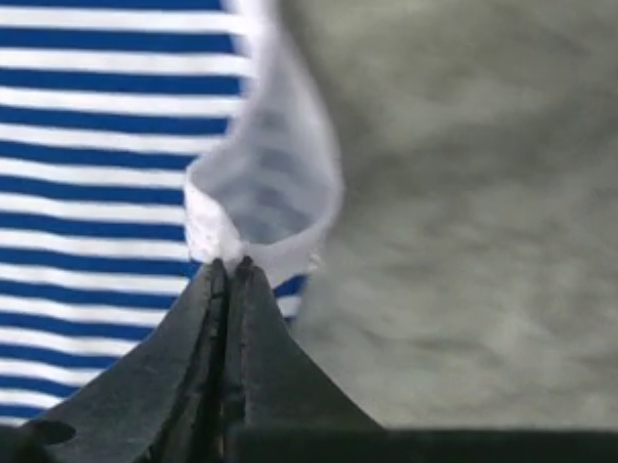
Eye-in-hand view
> Tell me how far into the scene the spot at (551, 82) sits, measured from the camera. Answer in a sentence.
From the lens, the spot at (551, 82) is about 7.0 inches away.
> What is the true 3D distance from the spot at (369, 250) to the spot at (533, 201)? Answer in a sentence.
The 3D distance between the spot at (369, 250) and the spot at (533, 201) comes to 1.6 inches.
> Find the depth of the spot at (369, 250). Answer in a sentence.
In camera coordinates, the spot at (369, 250) has a depth of 7.7 inches.
> How far from the camera would you say the spot at (70, 52) is? Tell me briefly.
The spot at (70, 52) is at a depth of 7.3 inches.
> What is the direct line distance between the spot at (70, 52) and the spot at (473, 13)? Answer in a sentence.
In the real scene, the spot at (70, 52) and the spot at (473, 13) are separated by 3.7 inches, point to point.
> how far apart the spot at (551, 82) and the spot at (391, 293)
Answer in a sentence.
From the spot at (551, 82) to the spot at (391, 293) it is 2.4 inches.
> Along the viewing direction, how far away is the spot at (391, 293)? Answer in a sentence.
The range from the camera to the spot at (391, 293) is 7.9 inches.
